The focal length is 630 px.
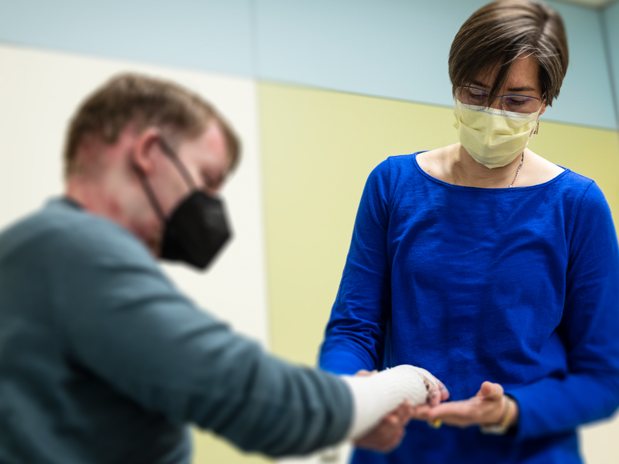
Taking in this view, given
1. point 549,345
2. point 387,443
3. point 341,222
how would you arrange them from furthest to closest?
point 341,222, point 549,345, point 387,443

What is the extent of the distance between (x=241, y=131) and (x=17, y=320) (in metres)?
0.67

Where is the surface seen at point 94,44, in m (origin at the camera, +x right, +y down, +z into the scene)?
(-0.38, -0.34, 1.15)

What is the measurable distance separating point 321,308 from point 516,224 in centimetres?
39

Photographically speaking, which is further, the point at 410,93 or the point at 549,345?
the point at 410,93

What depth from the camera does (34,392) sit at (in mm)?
636

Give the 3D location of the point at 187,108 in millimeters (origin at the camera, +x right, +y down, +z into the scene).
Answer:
(-149, -152, 788)

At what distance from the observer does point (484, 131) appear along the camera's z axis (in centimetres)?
103

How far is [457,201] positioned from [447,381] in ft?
1.01

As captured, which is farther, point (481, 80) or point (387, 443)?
point (481, 80)

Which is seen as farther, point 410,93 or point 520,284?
point 410,93

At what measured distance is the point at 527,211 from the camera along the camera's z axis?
1056 millimetres

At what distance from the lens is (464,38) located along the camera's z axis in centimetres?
107

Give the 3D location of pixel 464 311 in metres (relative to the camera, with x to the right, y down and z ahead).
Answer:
(0.26, 0.13, 1.03)

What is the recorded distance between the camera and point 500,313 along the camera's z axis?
1.02 metres

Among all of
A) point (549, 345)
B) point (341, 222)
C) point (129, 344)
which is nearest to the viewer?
point (129, 344)

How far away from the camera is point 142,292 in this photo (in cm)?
64

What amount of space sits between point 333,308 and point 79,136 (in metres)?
0.51

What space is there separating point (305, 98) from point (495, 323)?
0.58 metres

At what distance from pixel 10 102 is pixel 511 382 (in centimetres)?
98

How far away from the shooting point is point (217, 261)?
1.16 meters

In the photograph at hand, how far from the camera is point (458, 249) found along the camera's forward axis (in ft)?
3.46

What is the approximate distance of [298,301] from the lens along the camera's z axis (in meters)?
1.20
